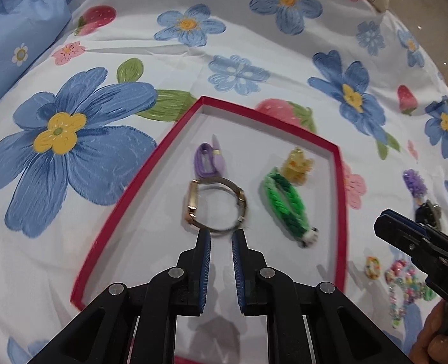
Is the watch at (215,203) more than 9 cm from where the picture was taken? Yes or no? Yes
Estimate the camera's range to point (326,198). About 22.5 cm
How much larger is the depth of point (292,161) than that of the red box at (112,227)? About 7.3 cm
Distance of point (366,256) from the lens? About 18.7 cm
